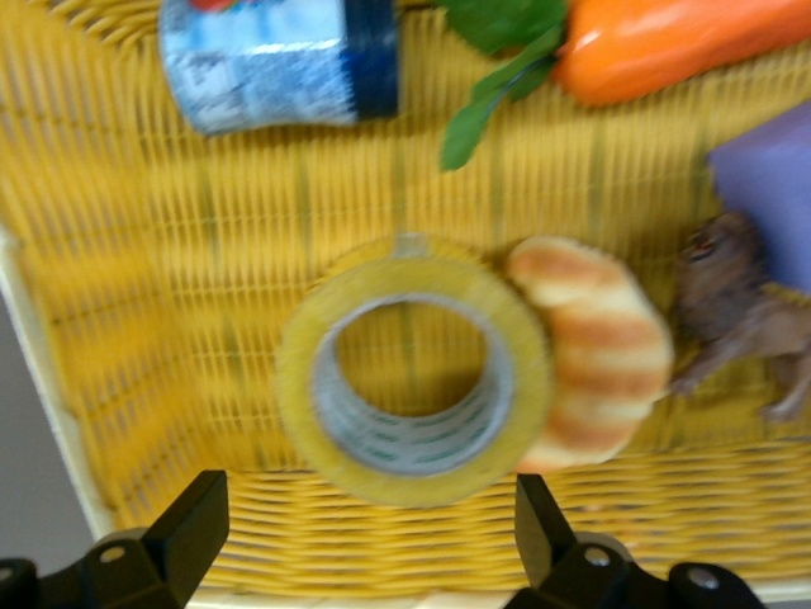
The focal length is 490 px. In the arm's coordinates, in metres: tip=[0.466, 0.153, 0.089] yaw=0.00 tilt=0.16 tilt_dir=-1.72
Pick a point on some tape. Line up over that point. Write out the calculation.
Tape: pixel (413, 369)
Spot straight below the gripper: (390, 376)
Gap right in the picture ≈ 0.012 m
Gap up in the picture ≈ 0.003 m
Picture right, in the arm's axes = (cos(yaw), sin(yaw)) = (cos(0.00), sin(0.00)) = (1.000, 0.000)
Picture up, in the arm's axes = (-sin(yaw), cos(yaw)) = (0.000, 1.000)
Move = gap right × picture right + gap up × picture up = 0.012 × (1.000, 0.000) + 0.003 × (0.000, 1.000) = (0.012, 0.003) m
Goal = tip + move = (0.466, 0.153) + (0.012, 0.003) = (0.478, 0.156) m
Length of the move = √(0.012² + 0.003²) = 0.012 m
Lined up already (within 0.02 m)? 0.012 < 0.02, so yes
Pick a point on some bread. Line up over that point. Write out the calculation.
Bread: pixel (596, 355)
Spot straight below the gripper: (390, 376)
Gap right in the picture ≈ 0.089 m
Gap up in the picture ≈ 0.025 m
Picture right, in the arm's axes = (cos(yaw), sin(yaw)) = (cos(0.00), sin(0.00)) = (1.000, 0.000)
Picture up, in the arm's axes = (-sin(yaw), cos(yaw)) = (0.000, 1.000)
Move = gap right × picture right + gap up × picture up = 0.089 × (1.000, 0.000) + 0.025 × (0.000, 1.000) = (0.089, 0.025) m
Goal = tip + move = (0.466, 0.153) + (0.089, 0.025) = (0.555, 0.178) m
Length of the move = √(0.089² + 0.025²) = 0.092 m
Lined up already (within 0.02 m)? 0.092 ≥ 0.02, so no
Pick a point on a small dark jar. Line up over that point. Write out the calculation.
Small dark jar: pixel (279, 61)
Spot straight below the gripper: (390, 376)
Gap right in the picture ≈ -0.033 m
Gap up in the picture ≈ 0.138 m
Picture right, in the arm's axes = (cos(yaw), sin(yaw)) = (cos(0.00), sin(0.00)) = (1.000, 0.000)
Picture up, in the arm's axes = (-sin(yaw), cos(yaw)) = (0.000, 1.000)
Move = gap right × picture right + gap up × picture up = -0.033 × (1.000, 0.000) + 0.138 × (0.000, 1.000) = (-0.033, 0.138) m
Goal = tip + move = (0.466, 0.153) + (-0.033, 0.138) = (0.433, 0.291) m
Length of the move = √((-0.033)² + 0.138²) = 0.142 m
Lined up already (within 0.02 m)? 0.142 ≥ 0.02, so no
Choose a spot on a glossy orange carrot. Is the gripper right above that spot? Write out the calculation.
Glossy orange carrot: pixel (670, 41)
Spot straight below the gripper: (390, 376)
Gap right in the picture ≈ 0.102 m
Gap up in the picture ≈ 0.144 m
Picture right, in the arm's axes = (cos(yaw), sin(yaw)) = (cos(0.00), sin(0.00)) = (1.000, 0.000)
Picture up, in the arm's axes = (-sin(yaw), cos(yaw)) = (0.000, 1.000)
Move = gap right × picture right + gap up × picture up = 0.102 × (1.000, 0.000) + 0.144 × (0.000, 1.000) = (0.102, 0.144) m
Goal = tip + move = (0.466, 0.153) + (0.102, 0.144) = (0.568, 0.297) m
Length of the move = √(0.102² + 0.144²) = 0.176 m
Lined up (within 0.02 m)? 0.176 ≥ 0.02, so no
